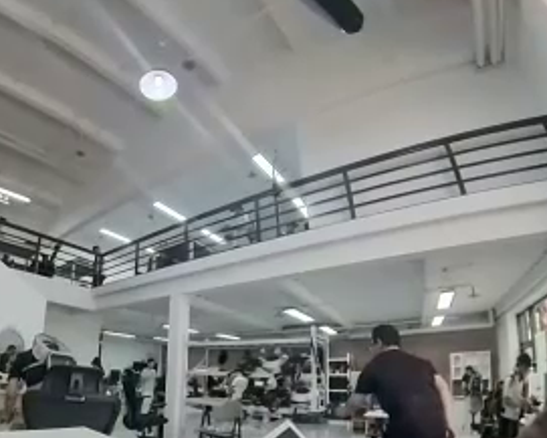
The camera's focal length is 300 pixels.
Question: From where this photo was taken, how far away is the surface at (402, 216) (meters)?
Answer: About 3.550 m.

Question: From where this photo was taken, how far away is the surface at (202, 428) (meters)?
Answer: About 3.156 m.

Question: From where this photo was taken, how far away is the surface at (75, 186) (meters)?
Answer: About 6.907 m.

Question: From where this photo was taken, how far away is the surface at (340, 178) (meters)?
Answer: About 4.622 m.

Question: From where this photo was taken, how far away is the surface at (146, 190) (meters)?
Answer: About 6.900 m.

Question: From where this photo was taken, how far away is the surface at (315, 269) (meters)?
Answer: About 3.873 m.

